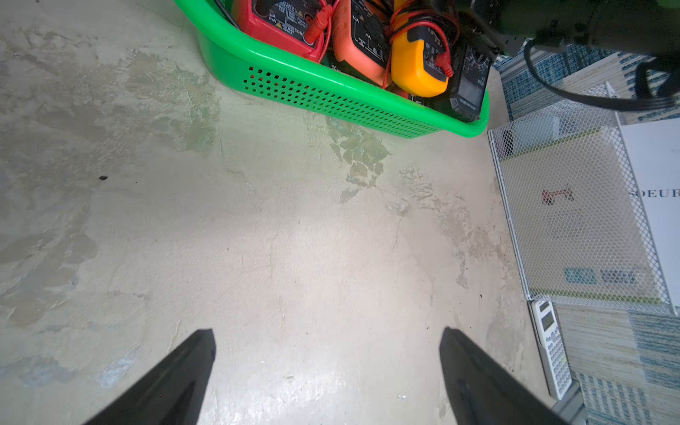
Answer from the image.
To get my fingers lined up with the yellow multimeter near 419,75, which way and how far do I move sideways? Probably 8.3 cm right.
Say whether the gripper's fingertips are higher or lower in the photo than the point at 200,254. The gripper's fingertips are lower in the photo.
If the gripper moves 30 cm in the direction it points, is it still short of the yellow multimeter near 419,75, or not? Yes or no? no
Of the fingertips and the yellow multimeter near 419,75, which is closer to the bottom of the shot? The fingertips are nearer the bottom of the shot than the yellow multimeter near 419,75.
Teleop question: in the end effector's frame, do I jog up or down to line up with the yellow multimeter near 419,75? Go up.
